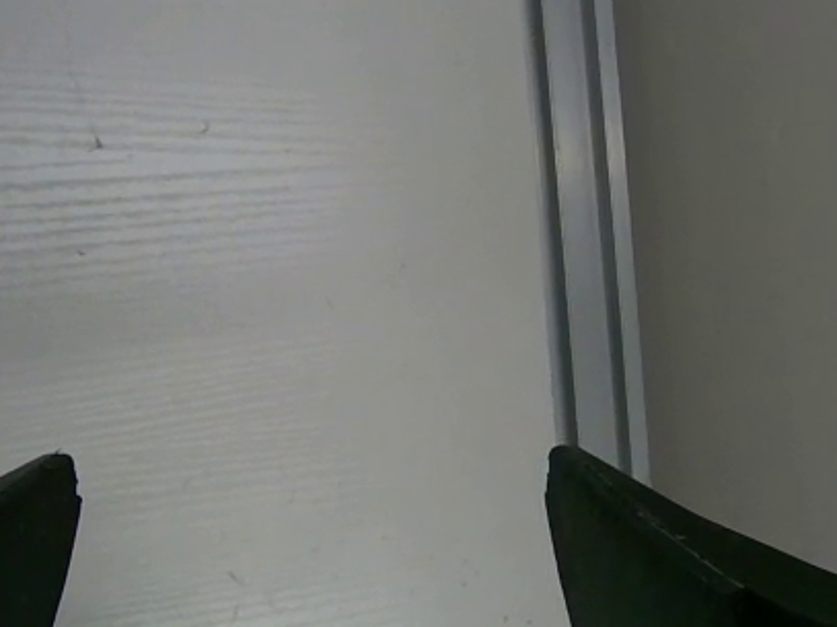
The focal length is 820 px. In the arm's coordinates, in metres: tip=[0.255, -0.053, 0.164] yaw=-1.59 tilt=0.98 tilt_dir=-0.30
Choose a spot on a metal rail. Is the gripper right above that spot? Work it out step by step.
Metal rail: pixel (583, 171)
Going straight down, the gripper lands at: (168, 436)
Offset right in the picture ≈ 0.187 m
Offset up in the picture ≈ 0.114 m
Picture right, in the arm's axes = (cos(yaw), sin(yaw)) = (cos(-1.59), sin(-1.59)) = (-0.019, -1.000)
Picture up, in the arm's axes = (-sin(yaw), cos(yaw)) = (1.000, -0.019)
Move = offset right × picture right + offset up × picture up = 0.187 × (-0.019, -1.000) + 0.114 × (1.000, -0.019) = (0.110, -0.189) m
Goal = tip + move = (0.255, -0.053) + (0.110, -0.189) = (0.365, -0.242) m
Length of the move = √(0.110² + (-0.189)²) = 0.219 m
Lined up (within 0.02 m)? 0.219 ≥ 0.02, so no
